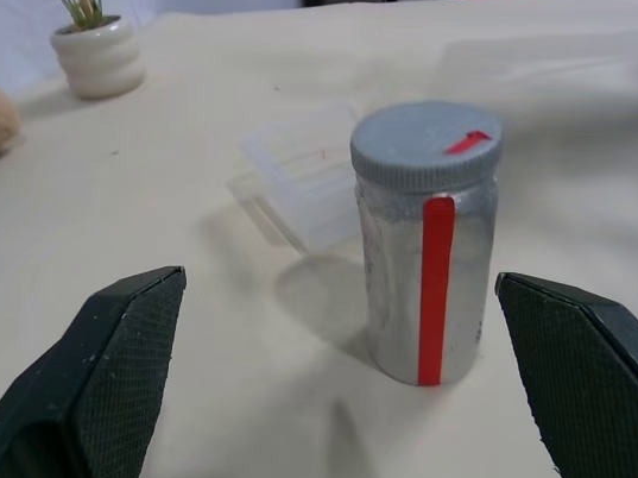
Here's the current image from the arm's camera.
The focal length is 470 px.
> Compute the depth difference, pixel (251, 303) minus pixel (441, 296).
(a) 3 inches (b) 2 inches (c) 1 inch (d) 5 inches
(a)
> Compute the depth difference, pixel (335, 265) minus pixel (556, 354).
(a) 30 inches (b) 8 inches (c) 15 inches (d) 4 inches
(b)
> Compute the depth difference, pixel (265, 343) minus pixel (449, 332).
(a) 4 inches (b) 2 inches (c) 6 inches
(b)
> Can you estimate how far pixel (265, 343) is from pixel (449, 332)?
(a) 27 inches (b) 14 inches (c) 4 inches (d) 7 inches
(c)
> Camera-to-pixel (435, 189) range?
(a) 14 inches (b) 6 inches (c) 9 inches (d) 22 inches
(b)
